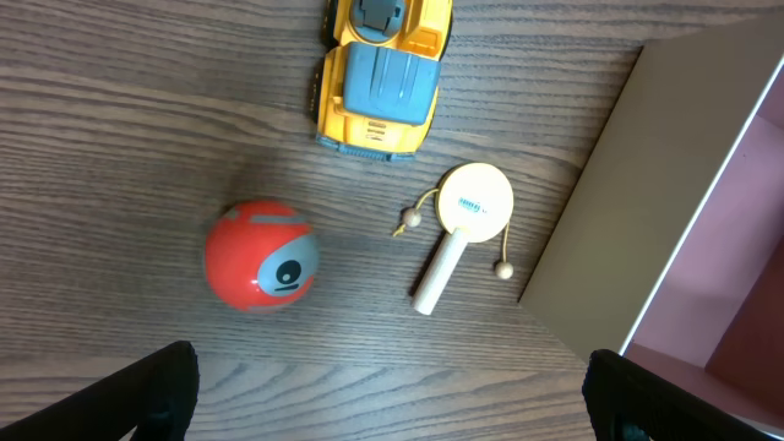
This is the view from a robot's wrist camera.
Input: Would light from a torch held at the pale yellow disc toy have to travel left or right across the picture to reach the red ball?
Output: left
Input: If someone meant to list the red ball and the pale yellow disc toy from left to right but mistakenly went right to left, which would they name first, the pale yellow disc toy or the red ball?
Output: the pale yellow disc toy
